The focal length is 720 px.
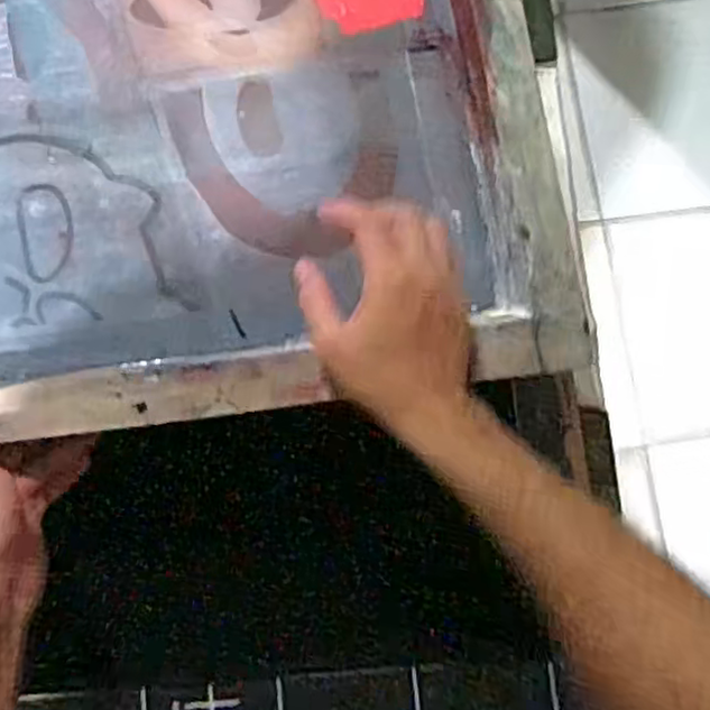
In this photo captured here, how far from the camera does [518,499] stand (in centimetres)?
40.3

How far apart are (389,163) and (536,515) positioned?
0.275m

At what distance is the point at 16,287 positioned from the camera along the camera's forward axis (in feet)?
1.678

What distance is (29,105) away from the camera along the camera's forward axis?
1.688 ft

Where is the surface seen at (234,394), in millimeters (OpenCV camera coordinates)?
(-85, 24, 500)

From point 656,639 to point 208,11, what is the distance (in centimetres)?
49.5

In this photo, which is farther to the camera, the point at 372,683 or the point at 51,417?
the point at 372,683

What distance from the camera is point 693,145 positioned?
1385mm

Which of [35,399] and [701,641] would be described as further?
[35,399]

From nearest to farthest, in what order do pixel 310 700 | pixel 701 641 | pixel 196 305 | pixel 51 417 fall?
pixel 701 641 → pixel 51 417 → pixel 196 305 → pixel 310 700

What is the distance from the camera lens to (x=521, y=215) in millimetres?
521

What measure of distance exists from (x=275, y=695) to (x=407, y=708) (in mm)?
99

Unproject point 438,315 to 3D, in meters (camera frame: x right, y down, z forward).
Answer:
(0.046, -0.027, 0.437)

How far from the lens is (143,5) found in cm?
52.5

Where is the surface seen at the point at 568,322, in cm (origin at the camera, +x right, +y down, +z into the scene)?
(14.2, -2.8, 52.8)

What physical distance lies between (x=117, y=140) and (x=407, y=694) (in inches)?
18.73

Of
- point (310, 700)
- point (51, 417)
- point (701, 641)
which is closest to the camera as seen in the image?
point (701, 641)

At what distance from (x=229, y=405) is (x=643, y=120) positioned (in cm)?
117.6

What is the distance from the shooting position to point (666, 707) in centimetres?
36.7

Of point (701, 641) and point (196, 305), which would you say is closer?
point (701, 641)

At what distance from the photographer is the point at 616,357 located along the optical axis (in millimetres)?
1397

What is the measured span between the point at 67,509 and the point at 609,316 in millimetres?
1106

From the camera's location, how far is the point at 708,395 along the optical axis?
144.0 centimetres
